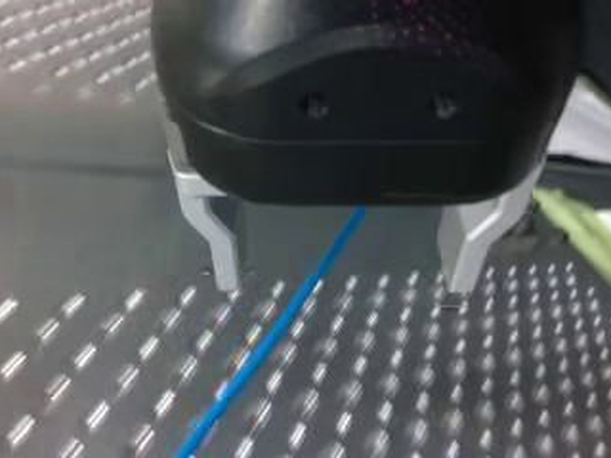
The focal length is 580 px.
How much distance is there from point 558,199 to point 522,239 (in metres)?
0.094

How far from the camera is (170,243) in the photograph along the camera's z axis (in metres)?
0.230

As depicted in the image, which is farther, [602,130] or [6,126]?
[602,130]

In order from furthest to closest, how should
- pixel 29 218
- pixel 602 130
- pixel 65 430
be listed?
pixel 602 130 → pixel 29 218 → pixel 65 430

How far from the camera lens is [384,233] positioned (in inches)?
11.93

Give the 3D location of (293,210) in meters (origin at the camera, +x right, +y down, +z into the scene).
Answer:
(-0.006, -0.009, 0.282)

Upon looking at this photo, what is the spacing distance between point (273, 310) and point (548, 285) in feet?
0.617

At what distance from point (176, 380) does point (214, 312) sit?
35 millimetres

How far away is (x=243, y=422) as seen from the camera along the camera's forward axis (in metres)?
0.184

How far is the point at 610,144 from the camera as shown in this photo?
0.678 metres

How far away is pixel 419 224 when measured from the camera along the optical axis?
1.065ft

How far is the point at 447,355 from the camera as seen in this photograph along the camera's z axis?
0.825 ft

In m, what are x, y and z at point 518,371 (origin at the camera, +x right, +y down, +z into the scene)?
(0.097, 0.065, 0.265)

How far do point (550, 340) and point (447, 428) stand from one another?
10.4 cm

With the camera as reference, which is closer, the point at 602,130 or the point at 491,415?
the point at 491,415

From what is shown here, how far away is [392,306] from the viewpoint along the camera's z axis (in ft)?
0.854

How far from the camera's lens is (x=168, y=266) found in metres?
0.220

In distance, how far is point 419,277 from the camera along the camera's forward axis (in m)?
0.287

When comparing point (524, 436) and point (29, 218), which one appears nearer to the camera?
point (29, 218)

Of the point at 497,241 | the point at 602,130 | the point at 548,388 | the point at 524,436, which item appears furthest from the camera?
the point at 602,130

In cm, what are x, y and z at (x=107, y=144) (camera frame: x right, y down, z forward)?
(-8.8, -3.8, 25.9)

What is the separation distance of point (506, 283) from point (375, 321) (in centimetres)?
10.8

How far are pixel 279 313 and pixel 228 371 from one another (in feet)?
0.124
